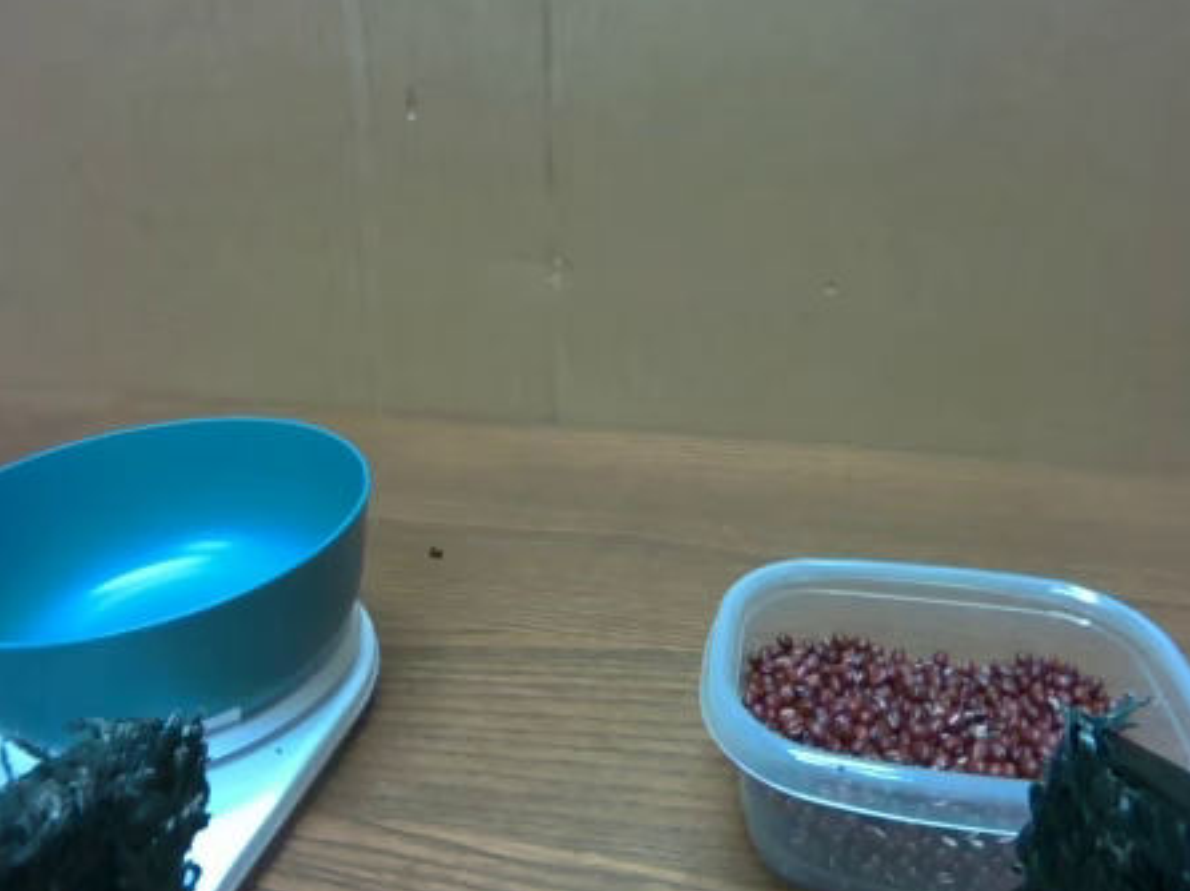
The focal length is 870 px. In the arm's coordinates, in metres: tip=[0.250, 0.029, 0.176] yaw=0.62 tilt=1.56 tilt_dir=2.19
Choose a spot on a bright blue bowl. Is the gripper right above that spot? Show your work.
Bright blue bowl: pixel (118, 582)
Spot straight below the gripper: below the picture
Error right in the picture: about -0.226 m
Error up in the picture: about 0.245 m
Picture right, in the arm's axes = (cos(yaw), sin(yaw)) = (cos(0.62), sin(0.62)) = (0.814, 0.581)
Picture up, in the arm's axes = (-sin(yaw), cos(yaw)) = (-0.581, 0.814)
Move = error right * picture right + error up * picture up = -0.226 * (0.814, 0.581) + 0.245 * (-0.581, 0.814) = (-0.326, 0.068) m
New position = tip + move = (0.250, 0.029) + (-0.326, 0.068) = (-0.076, 0.097) m
Length of the move = sqrt((-0.326)^2 + 0.068^2) = 0.333 m
Lined up (within 0.02 m)? 0.333 >= 0.02, so no
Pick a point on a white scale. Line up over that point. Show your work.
White scale: pixel (273, 745)
Spot straight below the gripper: below the picture
Error right in the picture: about -0.132 m
Error up in the picture: about 0.171 m
Picture right, in the arm's axes = (cos(yaw), sin(yaw)) = (cos(0.62), sin(0.62)) = (0.814, 0.581)
Picture up, in the arm's axes = (-sin(yaw), cos(yaw)) = (-0.581, 0.814)
Move = error right * picture right + error up * picture up = -0.132 * (0.814, 0.581) + 0.171 * (-0.581, 0.814) = (-0.207, 0.063) m
New position = tip + move = (0.250, 0.029) + (-0.207, 0.063) = (0.043, 0.092) m
Length of the move = sqrt((-0.207)^2 + 0.063^2) = 0.216 m
Lined up before moving (within 0.02 m)? 0.216 >= 0.02, so no
